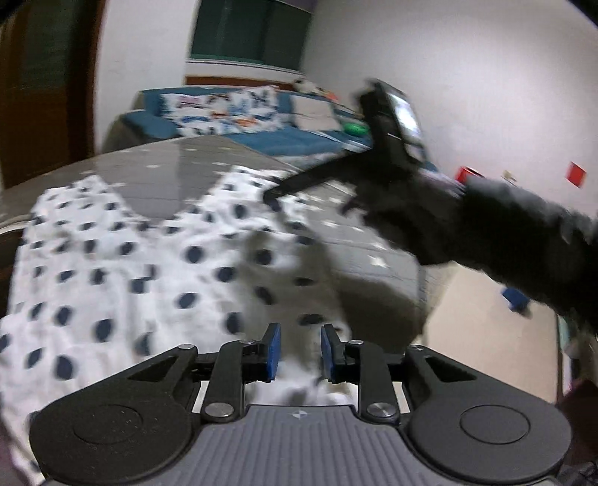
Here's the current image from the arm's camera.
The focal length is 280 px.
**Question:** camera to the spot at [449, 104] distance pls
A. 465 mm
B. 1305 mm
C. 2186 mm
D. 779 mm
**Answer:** C.

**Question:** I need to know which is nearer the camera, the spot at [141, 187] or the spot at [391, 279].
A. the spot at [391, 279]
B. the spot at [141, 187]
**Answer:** A.

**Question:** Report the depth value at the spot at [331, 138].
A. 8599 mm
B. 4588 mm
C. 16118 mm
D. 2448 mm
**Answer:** D.

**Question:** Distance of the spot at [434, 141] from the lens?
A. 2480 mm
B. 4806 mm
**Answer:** A.

